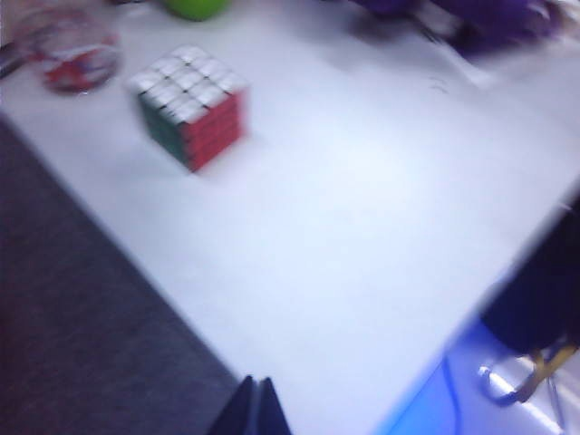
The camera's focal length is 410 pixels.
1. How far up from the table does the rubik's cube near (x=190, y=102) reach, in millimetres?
57 mm.
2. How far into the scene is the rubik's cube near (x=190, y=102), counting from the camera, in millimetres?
269 mm.
